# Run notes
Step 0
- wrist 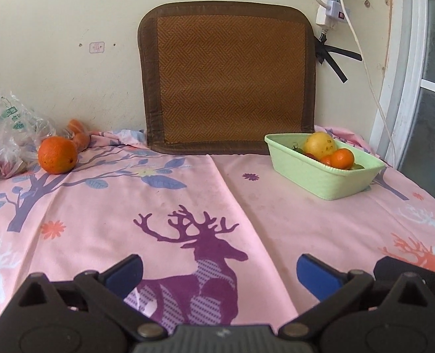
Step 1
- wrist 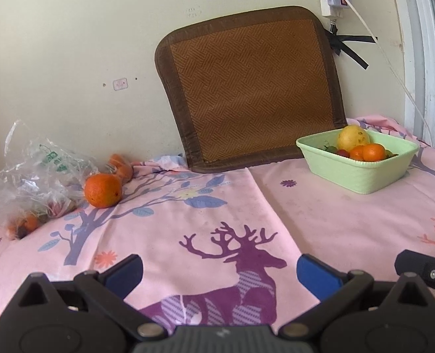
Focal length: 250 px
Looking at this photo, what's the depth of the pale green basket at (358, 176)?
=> Maybe 0.291 meters.
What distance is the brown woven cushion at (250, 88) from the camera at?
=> I'd say 0.513 meters.
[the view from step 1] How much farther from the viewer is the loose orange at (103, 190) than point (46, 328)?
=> About 0.349 meters further away.
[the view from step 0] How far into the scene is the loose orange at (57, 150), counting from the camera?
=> Around 0.330 meters.
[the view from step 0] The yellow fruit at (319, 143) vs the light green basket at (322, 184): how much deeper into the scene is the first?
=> Estimated 0.103 meters.
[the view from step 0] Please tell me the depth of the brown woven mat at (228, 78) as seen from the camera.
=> 0.502 meters from the camera.
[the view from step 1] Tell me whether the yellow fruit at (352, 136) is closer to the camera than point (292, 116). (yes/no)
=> Yes
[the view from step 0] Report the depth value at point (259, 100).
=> 0.531 meters, roughly.
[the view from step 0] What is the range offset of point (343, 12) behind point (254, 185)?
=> 0.062 meters.
